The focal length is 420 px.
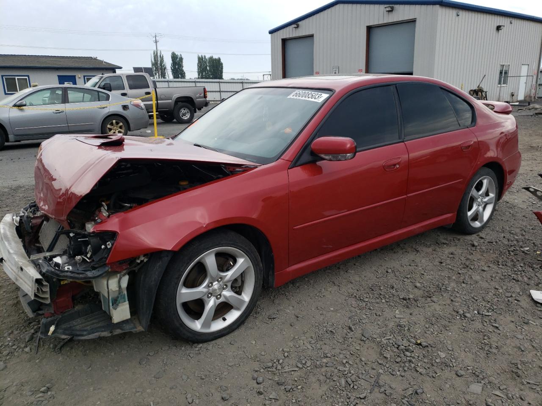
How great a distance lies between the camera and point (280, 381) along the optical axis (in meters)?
2.38

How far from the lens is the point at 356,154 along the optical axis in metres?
3.20

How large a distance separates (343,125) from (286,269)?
118 cm

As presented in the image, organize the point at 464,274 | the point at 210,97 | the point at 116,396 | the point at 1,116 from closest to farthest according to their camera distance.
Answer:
the point at 116,396
the point at 464,274
the point at 1,116
the point at 210,97

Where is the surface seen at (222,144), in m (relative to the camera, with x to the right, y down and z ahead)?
(-0.39, -0.47, 3.34)

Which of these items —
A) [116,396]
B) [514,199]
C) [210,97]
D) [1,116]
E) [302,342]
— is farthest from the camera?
[210,97]

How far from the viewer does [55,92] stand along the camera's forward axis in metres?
11.0

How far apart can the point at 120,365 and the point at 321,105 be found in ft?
7.35

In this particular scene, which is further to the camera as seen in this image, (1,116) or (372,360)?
(1,116)

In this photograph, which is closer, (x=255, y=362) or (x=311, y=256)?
(x=255, y=362)

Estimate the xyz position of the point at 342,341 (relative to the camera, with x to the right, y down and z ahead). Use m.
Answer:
(0.47, 0.90, 2.72)

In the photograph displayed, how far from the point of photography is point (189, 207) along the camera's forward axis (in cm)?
250

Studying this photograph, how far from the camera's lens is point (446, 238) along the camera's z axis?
4.32 metres

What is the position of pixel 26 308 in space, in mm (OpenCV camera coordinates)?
(-1509, 652, 2566)

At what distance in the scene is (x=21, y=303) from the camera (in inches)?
118

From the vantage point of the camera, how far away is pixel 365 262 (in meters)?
3.82

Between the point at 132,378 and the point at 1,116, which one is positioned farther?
the point at 1,116

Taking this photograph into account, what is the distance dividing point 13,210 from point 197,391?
4.20 m

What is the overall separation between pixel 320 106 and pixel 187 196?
126cm

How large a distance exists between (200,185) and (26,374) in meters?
1.49

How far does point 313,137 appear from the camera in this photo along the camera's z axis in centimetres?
299

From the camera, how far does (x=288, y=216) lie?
2879 mm

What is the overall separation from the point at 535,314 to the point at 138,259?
277 centimetres
